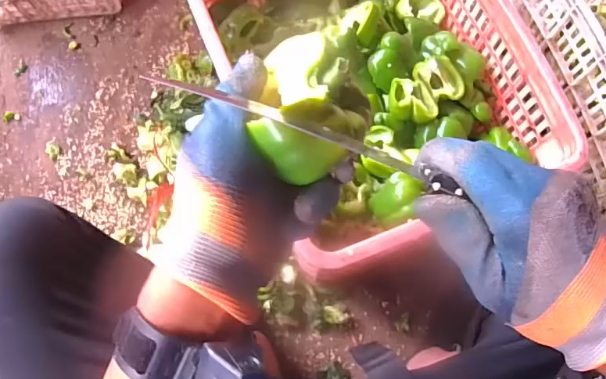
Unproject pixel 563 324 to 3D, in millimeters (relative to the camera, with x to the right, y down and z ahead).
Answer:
(141, 66, 224)

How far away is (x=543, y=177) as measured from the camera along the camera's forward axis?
0.233 meters

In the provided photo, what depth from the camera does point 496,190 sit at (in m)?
0.225

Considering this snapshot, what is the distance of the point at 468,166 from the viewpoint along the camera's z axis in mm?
232

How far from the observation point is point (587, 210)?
0.743 ft

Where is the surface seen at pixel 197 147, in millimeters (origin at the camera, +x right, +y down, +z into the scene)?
(-54, -23, 245)

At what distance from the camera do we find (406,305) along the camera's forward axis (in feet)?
2.334

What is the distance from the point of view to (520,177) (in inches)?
9.11

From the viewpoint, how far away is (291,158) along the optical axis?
252 millimetres

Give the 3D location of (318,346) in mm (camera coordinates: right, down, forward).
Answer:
(23, 233, 695)

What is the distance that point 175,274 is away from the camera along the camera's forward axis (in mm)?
235

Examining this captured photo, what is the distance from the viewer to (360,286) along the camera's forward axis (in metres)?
0.720
